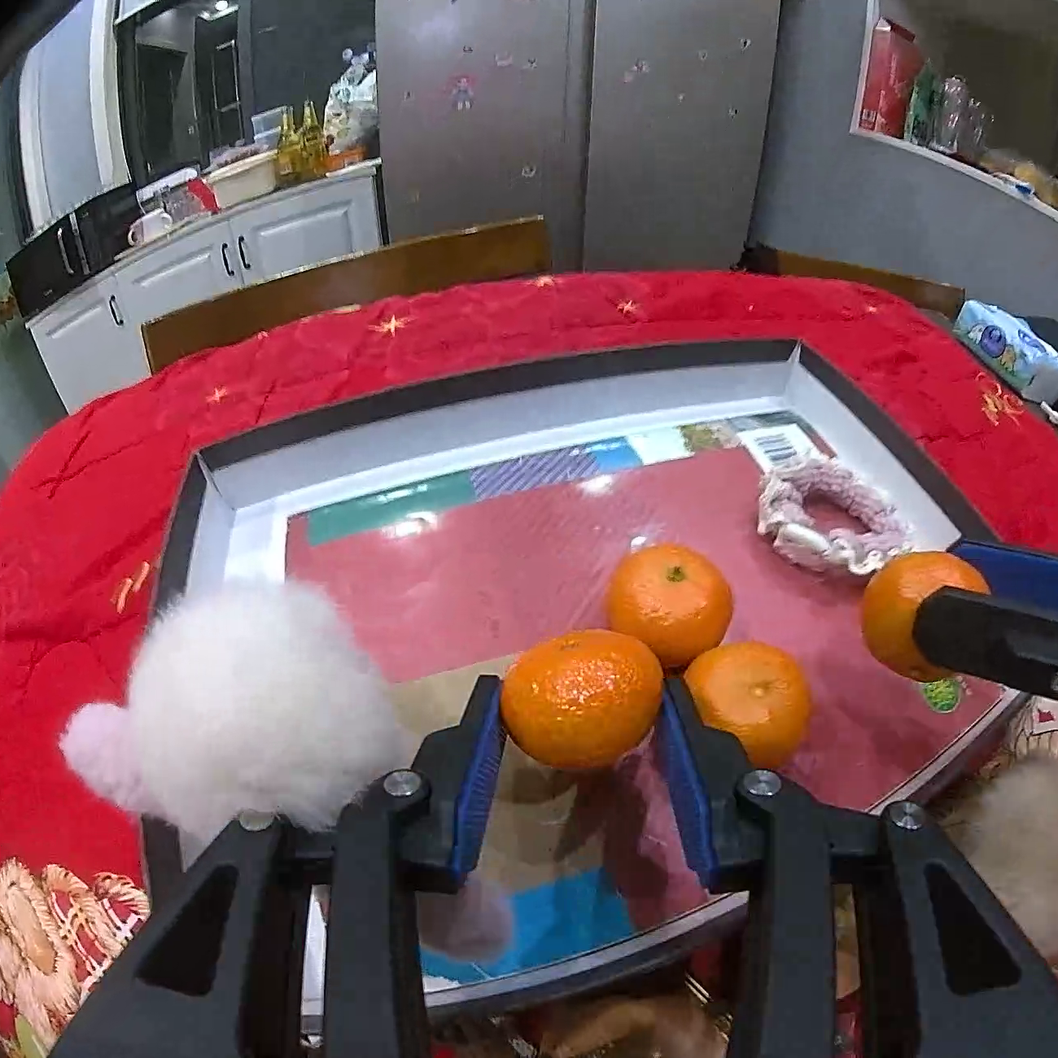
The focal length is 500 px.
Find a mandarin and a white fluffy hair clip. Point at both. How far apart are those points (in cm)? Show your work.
Mandarin: pixel (579, 699), depth ≈ 10.0 cm
White fluffy hair clip: pixel (253, 699), depth ≈ 6.4 cm
Difference across the image ≈ 5.1 cm
Depth difference = 10.0 - 6.4 = 3.6 cm
Straight-line distance = √(difference across the image² + depth difference²) = √(5.1² + 3.6²) = 6.2 cm
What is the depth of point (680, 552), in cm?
14.8
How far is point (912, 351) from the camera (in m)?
0.340
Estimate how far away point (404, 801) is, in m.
0.071
